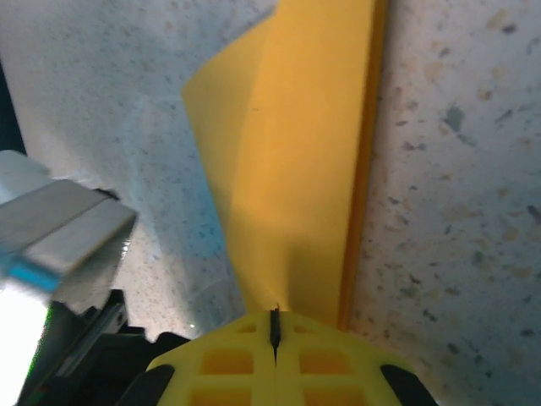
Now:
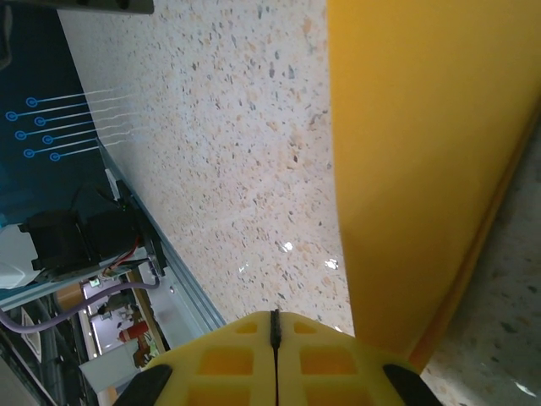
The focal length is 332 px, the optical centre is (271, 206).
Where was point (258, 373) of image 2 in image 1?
on the gripper
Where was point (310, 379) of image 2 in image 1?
on the gripper
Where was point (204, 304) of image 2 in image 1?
out of view
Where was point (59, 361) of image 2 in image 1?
out of view
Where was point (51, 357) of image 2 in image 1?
out of view
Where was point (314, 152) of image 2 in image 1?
hidden
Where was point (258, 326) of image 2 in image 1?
on the gripper
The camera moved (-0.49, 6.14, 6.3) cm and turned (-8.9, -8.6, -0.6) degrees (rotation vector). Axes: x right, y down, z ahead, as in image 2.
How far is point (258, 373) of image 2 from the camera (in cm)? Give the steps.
Same point in image 1: it moves with the camera, so can't triangulate
Depth by eye ≈ 6.0 cm
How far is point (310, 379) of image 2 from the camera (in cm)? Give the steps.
Same point in image 1: it moves with the camera, so can't triangulate
Depth by eye ≈ 5.8 cm
